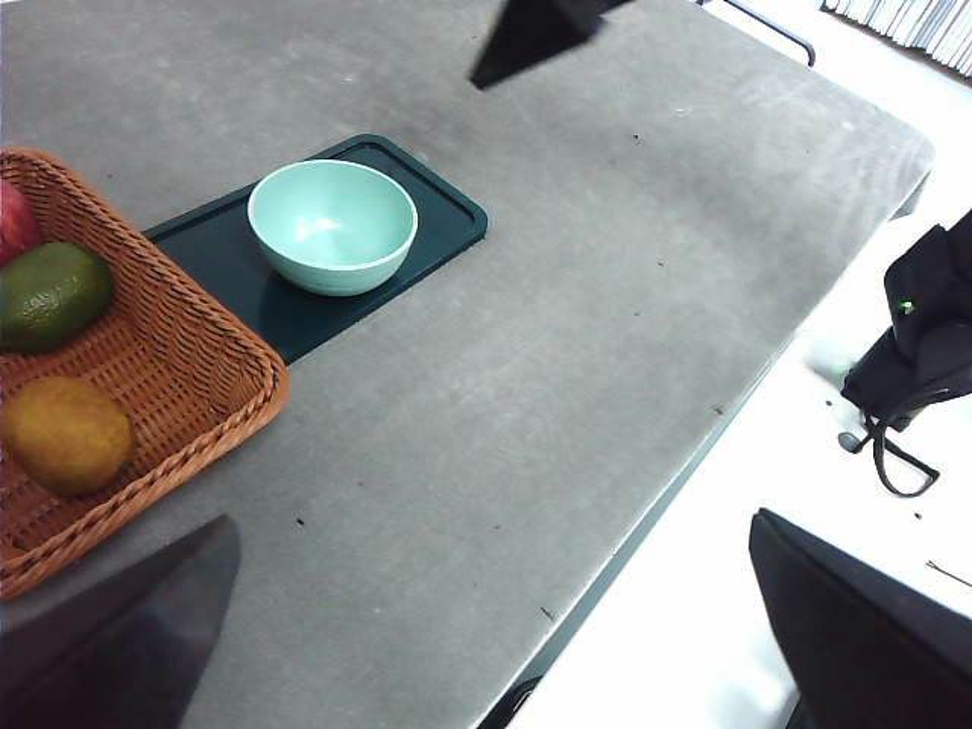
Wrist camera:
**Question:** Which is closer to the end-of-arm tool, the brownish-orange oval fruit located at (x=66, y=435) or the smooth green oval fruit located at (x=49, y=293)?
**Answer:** the brownish-orange oval fruit

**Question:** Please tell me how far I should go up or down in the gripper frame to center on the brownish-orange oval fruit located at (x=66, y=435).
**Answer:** 93 mm down

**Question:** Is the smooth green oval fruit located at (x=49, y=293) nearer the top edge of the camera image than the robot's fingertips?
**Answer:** yes

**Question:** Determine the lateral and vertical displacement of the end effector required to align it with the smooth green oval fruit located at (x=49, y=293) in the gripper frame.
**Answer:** 271 mm left; 35 mm down

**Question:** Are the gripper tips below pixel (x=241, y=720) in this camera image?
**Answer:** no

